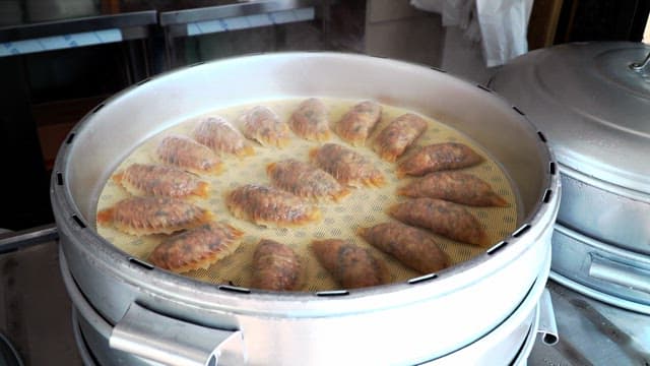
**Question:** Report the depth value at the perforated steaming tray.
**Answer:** 87.6cm.

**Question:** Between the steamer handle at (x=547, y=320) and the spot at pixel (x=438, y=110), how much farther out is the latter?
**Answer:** 19.3cm.

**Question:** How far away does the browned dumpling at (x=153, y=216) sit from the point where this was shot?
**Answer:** 84.3cm.

